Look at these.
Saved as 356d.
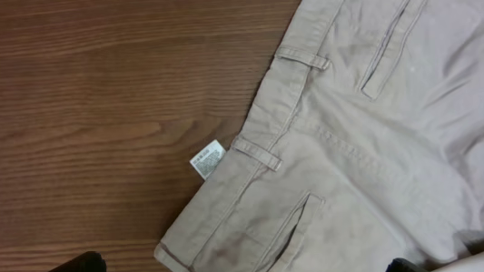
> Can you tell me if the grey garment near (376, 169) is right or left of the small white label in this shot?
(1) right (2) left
(1)
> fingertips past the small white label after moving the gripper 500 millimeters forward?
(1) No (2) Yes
(2)
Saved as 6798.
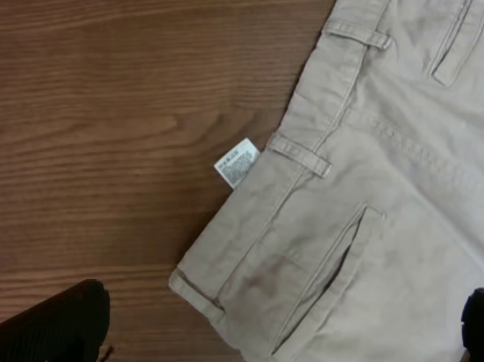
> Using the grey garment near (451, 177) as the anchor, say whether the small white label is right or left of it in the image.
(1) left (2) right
(1)
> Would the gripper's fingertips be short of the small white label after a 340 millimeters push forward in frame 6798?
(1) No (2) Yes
(1)
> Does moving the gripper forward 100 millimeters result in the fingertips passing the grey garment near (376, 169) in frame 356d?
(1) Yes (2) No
(2)
